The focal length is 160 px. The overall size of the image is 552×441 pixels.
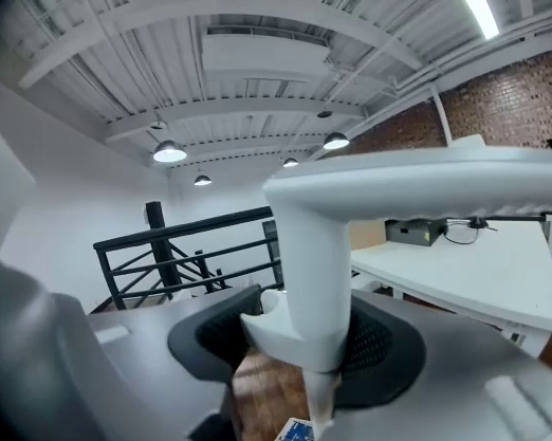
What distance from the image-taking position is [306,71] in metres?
1.620

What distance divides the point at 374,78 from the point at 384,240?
3.006 meters

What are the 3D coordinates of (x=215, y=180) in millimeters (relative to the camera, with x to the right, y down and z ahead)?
(-2343, -1503, 5907)

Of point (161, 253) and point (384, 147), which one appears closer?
point (161, 253)

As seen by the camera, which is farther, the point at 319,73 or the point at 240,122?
the point at 240,122

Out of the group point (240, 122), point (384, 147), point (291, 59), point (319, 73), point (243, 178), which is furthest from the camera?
point (243, 178)

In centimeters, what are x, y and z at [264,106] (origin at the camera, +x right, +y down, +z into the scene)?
(-25.4, -210.9, 257.8)

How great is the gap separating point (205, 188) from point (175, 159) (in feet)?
11.684

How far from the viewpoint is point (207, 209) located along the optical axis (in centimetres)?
592.5

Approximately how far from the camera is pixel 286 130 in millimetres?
4340

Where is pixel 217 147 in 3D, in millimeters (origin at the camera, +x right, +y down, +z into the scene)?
(-1735, -2074, 4295)

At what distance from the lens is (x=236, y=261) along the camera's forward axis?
627.8cm

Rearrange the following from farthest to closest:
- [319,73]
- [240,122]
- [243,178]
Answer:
1. [243,178]
2. [240,122]
3. [319,73]

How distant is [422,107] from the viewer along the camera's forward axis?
1806 mm

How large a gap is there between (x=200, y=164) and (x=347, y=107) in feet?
17.478

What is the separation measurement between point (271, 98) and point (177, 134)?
7.976ft

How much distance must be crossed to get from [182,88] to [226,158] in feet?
13.328

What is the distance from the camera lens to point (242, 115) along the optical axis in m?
3.174

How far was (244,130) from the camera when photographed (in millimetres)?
3935

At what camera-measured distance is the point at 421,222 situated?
0.456m

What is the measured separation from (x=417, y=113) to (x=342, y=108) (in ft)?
5.388

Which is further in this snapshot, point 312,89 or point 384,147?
point 384,147

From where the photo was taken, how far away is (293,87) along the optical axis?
2349 mm
